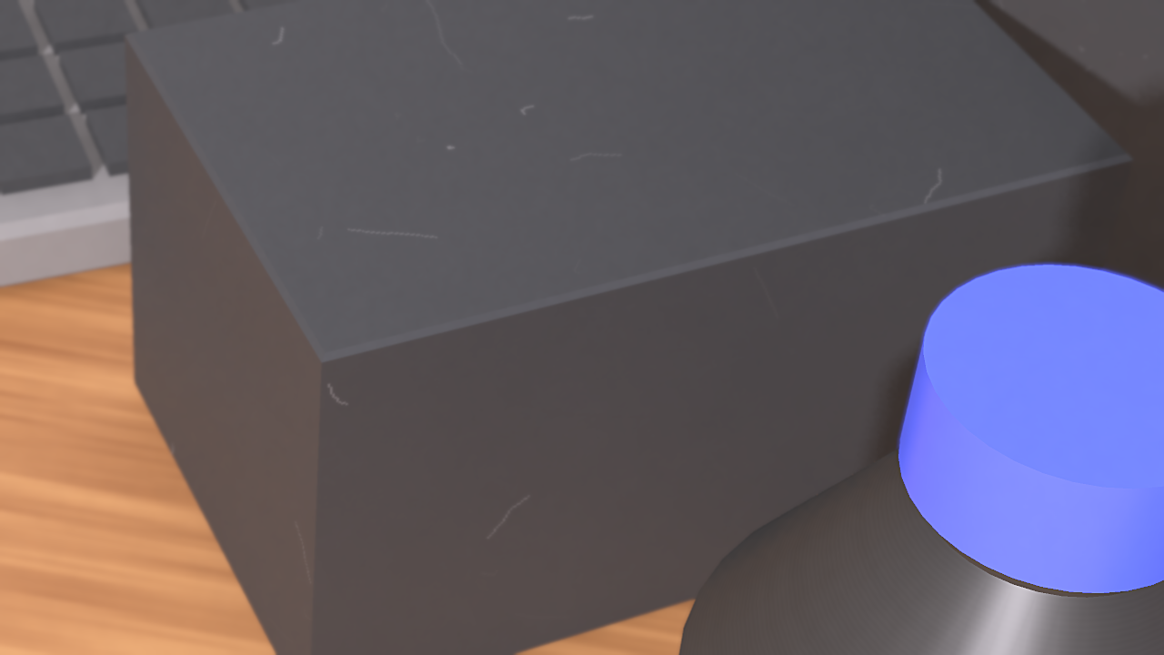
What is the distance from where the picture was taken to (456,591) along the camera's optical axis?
382 mm

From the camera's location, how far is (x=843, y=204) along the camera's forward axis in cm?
37.3

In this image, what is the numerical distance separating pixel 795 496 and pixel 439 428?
7.2cm

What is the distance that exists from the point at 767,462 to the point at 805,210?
0.04 meters

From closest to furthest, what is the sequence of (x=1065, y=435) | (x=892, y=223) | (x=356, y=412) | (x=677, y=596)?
(x=1065, y=435) < (x=356, y=412) < (x=892, y=223) < (x=677, y=596)

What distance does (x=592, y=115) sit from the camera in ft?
1.26

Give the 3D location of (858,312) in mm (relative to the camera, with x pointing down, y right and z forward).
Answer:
(-2, 41, 383)

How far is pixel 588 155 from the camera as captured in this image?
37.7cm

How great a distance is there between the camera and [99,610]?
0.40m

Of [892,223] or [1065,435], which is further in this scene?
[892,223]

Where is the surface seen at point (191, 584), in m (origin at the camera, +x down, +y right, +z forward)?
(0.040, -0.061, 0.404)

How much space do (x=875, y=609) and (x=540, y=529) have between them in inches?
5.67

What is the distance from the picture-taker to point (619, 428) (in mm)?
375

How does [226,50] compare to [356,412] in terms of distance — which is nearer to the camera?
[356,412]

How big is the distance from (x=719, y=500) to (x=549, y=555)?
0.095ft

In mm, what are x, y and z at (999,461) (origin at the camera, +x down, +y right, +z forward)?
(12, 36, 224)

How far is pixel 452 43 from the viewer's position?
0.40 metres

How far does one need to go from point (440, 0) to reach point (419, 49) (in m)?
0.01

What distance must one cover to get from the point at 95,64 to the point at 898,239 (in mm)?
171

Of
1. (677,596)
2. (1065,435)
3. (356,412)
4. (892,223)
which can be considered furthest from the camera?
(677,596)

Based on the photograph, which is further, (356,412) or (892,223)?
(892,223)

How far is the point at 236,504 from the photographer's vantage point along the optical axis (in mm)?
394

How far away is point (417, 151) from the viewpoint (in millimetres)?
374
